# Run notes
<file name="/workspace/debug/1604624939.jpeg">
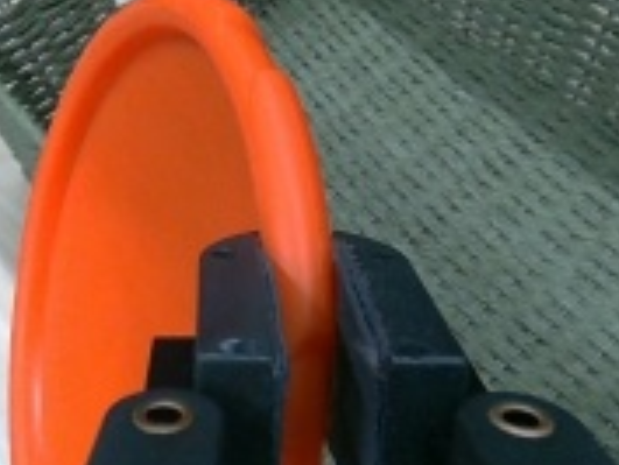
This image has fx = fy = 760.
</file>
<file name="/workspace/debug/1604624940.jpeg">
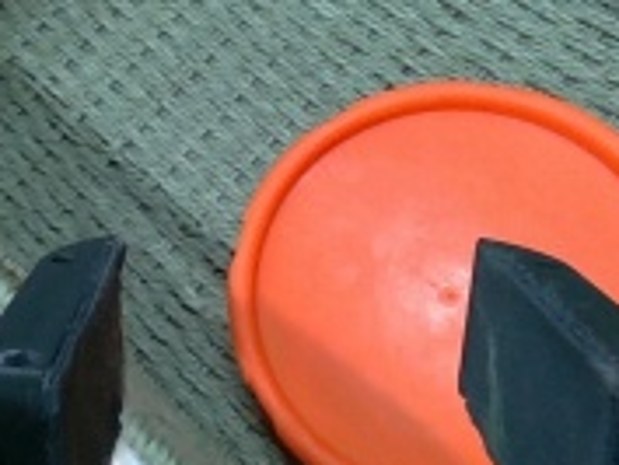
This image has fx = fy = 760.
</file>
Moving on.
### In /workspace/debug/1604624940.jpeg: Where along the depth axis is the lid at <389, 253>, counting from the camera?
About 27.0 cm

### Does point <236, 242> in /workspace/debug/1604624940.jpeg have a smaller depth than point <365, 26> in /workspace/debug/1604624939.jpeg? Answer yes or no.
Yes

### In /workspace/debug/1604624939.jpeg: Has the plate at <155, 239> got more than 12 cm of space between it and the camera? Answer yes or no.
Yes

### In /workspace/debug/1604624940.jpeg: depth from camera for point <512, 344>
About 9.3 cm

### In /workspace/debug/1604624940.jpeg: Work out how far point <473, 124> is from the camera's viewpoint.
About 27.9 cm

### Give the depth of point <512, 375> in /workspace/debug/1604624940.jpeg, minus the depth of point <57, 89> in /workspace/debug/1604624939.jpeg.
-32.6 cm

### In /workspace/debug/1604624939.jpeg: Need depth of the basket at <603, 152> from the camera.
About 42.8 cm

